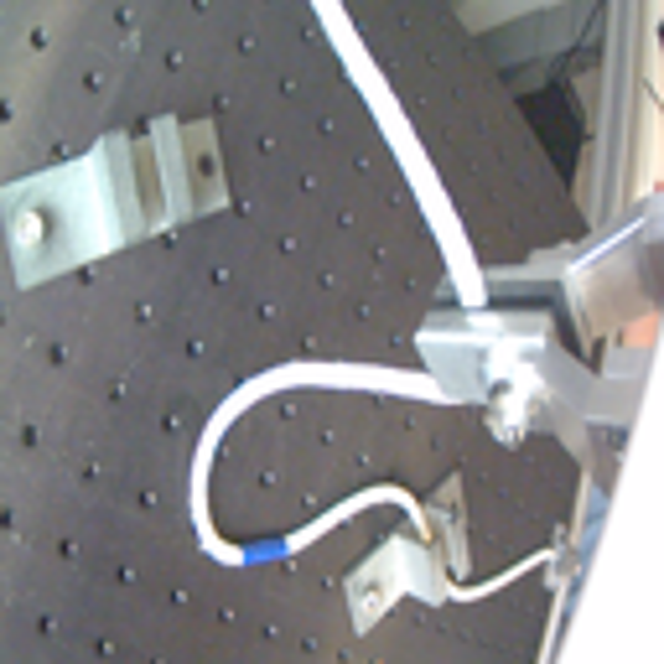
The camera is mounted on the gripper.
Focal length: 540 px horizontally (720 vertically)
<question>How far does the spot at pixel x=246, y=137 lie from the point of view of this shot? In metres, please.</question>
<answer>0.232</answer>
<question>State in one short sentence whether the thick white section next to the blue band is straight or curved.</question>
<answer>It is curved into a loop.</answer>
<question>How far back from the lens is the spot at pixel x=256, y=324? In metres, please.</question>
<answer>0.237</answer>
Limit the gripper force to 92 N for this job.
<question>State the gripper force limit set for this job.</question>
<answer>92 N</answer>
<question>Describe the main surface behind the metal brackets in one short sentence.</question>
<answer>It is a dark board covered with a regular grid of small holes.</answer>
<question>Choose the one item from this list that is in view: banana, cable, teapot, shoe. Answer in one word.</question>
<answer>Cable</answer>
<question>Does the clip at x=407, y=562 appear deeper in the image than the spot at pixel x=116, y=350? Yes or no?</question>
<answer>Yes</answer>
